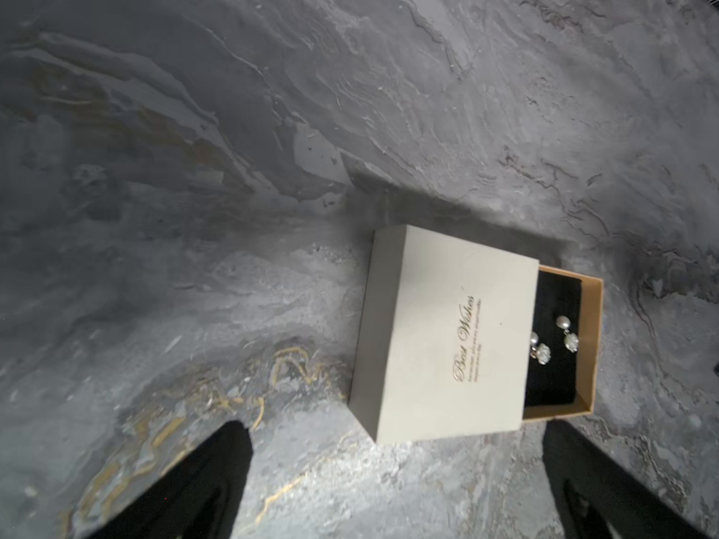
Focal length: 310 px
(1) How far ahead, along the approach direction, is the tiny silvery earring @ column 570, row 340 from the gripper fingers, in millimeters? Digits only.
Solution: 110
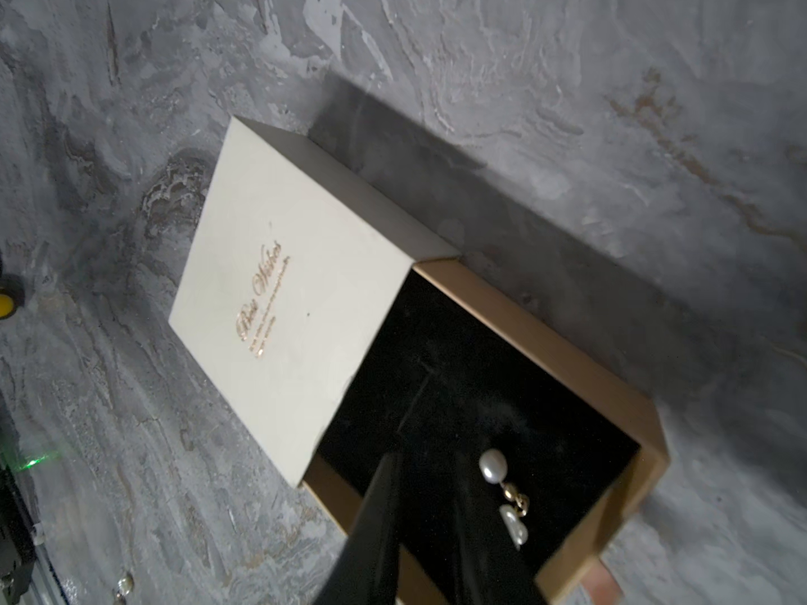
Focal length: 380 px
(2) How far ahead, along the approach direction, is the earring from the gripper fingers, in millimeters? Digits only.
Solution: 13
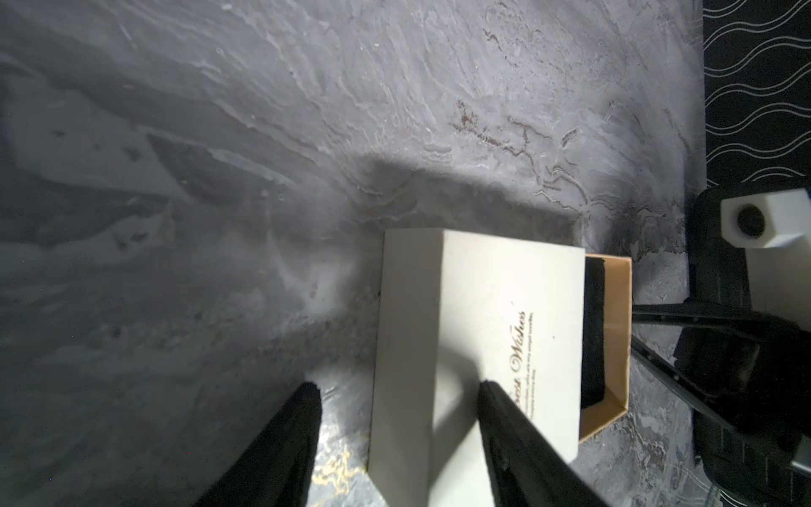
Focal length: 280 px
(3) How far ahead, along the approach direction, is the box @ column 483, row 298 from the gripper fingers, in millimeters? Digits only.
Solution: 15
